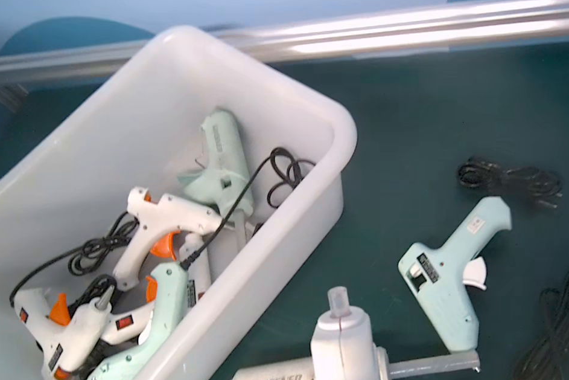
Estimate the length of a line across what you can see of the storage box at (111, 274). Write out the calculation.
Real size ~ 30.1 cm
Endpoints: (14, 167), (207, 379)
Size in the image = sqrt((207 - 14)**2 + (379 - 167)**2) = 287 px
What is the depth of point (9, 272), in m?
0.47
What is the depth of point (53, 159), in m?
0.45
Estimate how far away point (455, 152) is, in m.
0.46
